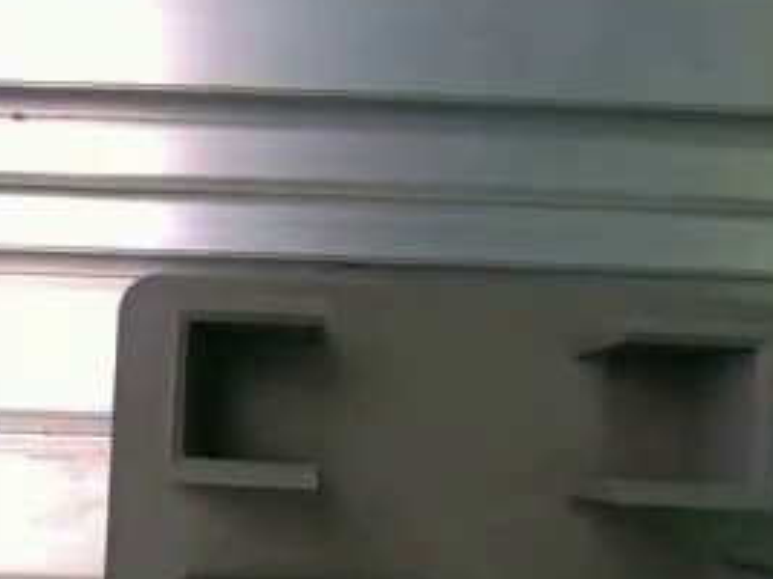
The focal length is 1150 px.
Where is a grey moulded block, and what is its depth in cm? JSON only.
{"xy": [690, 395], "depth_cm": 26.6}
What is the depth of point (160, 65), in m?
0.280
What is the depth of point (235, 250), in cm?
28.0
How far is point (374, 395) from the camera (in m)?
0.272
